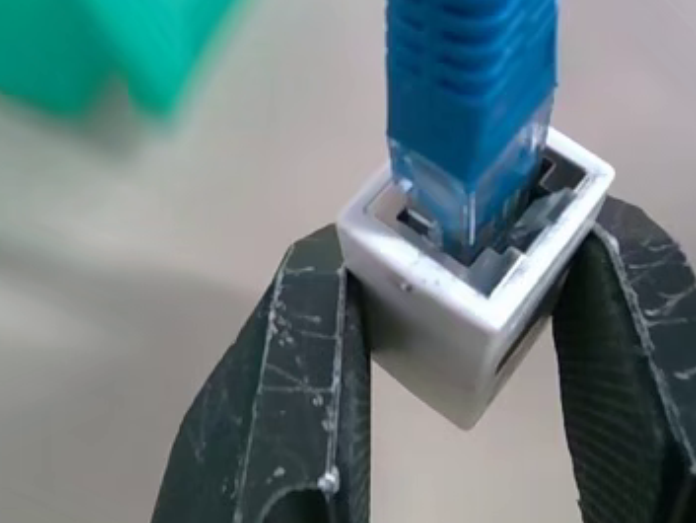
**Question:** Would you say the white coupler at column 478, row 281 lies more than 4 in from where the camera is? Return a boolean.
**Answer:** False

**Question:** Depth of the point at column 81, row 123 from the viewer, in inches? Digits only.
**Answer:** 6.6

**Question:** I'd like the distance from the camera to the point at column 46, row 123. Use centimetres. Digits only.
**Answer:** 16.5

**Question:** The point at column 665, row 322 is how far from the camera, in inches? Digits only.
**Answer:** 2.7

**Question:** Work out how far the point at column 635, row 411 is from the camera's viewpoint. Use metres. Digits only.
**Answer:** 0.064

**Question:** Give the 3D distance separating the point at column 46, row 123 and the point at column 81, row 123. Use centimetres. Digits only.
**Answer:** 0.7

